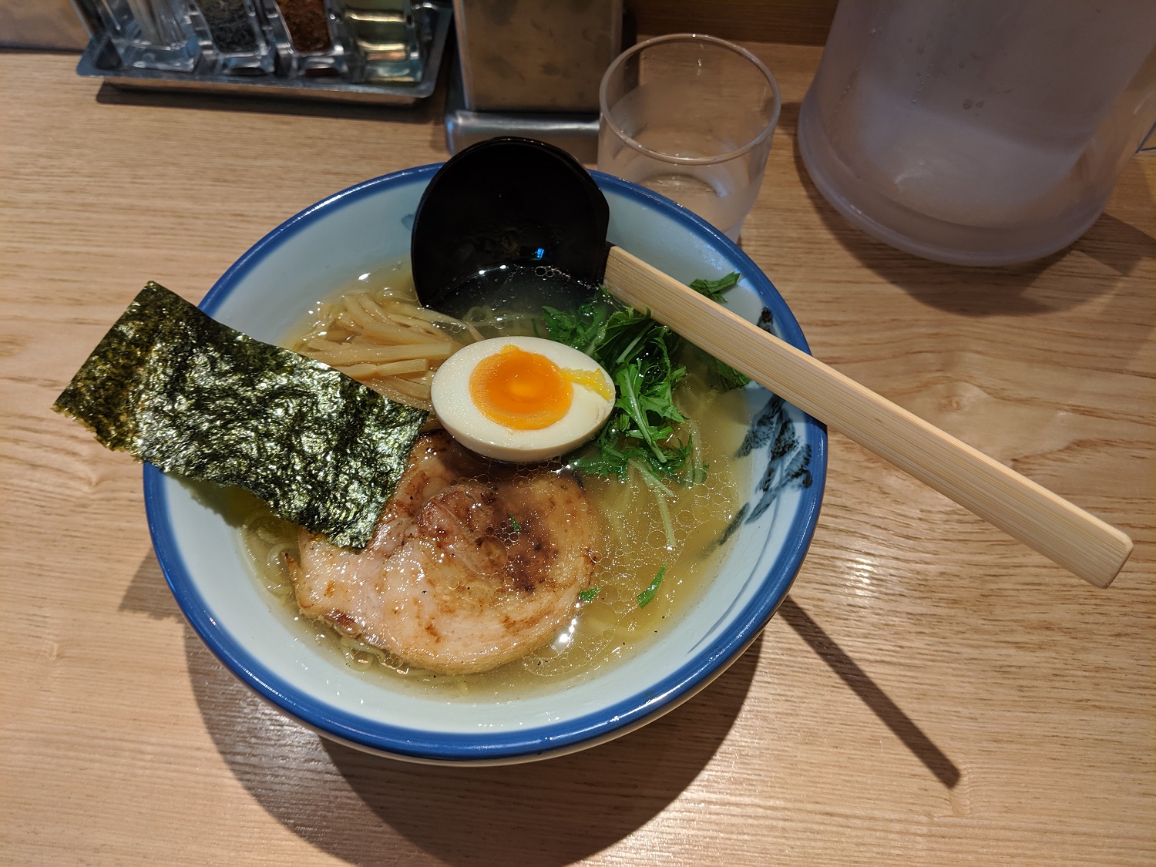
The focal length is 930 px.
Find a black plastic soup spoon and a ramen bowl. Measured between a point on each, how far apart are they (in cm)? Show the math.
Black plastic soup spoon: pixel (568, 253), depth ≈ 33.2 cm
Ramen bowl: pixel (533, 711), depth ≈ 24.6 cm
Offset across the image ≈ 13.8 cm
Depth offset = 33.2 − 24.6 = 8.6 cm
Total distance = √(offset across the image² + depth offset²) = √(13.8² + 8.6²) = 16.3 cm
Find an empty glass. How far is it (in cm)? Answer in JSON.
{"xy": [690, 124], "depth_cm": 39.5}
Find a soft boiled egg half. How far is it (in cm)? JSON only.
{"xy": [520, 398], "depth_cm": 31.1}
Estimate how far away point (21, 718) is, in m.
0.288
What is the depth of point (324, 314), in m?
0.333
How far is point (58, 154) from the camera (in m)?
0.413
